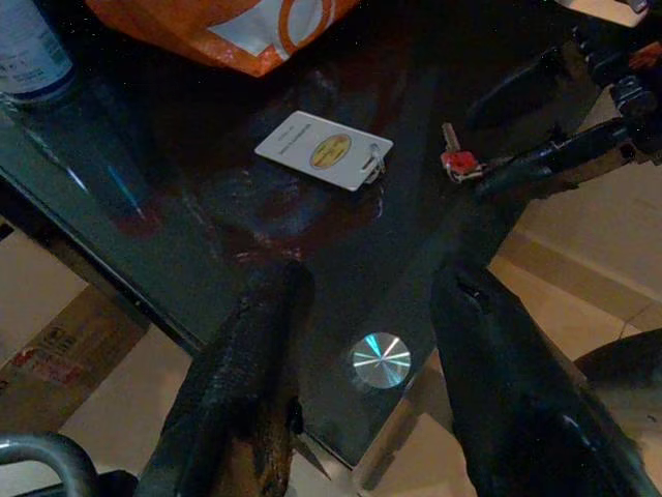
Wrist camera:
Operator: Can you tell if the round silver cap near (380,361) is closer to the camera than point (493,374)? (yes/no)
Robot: No
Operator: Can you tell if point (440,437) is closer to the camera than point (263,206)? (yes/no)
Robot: No
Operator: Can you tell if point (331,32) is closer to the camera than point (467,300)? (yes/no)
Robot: No
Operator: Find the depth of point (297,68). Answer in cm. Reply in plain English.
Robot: Maybe 34.3 centimetres.
